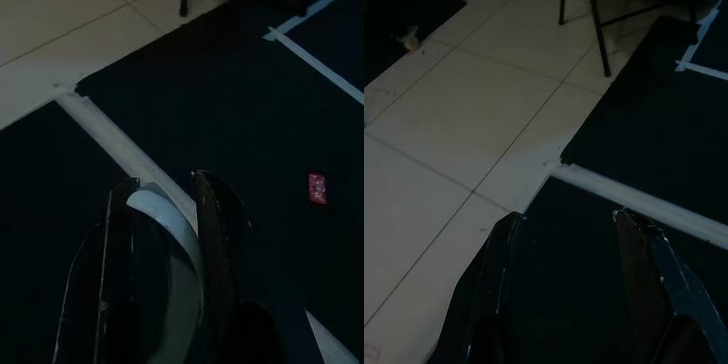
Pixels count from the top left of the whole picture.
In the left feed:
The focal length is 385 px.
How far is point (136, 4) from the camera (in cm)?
113.8
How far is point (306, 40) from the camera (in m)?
1.098
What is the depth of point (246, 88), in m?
0.975
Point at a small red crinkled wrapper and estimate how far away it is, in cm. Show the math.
Pixel: (317, 187)
Edge pixels: (317, 173), (317, 203)
Size in pixels = 203 - 173 = 30 px
Real size ≈ 6.8 cm
Distance = focal length × real size / size in pixels = 385 × 6.8 / 30 = 87.3 cm
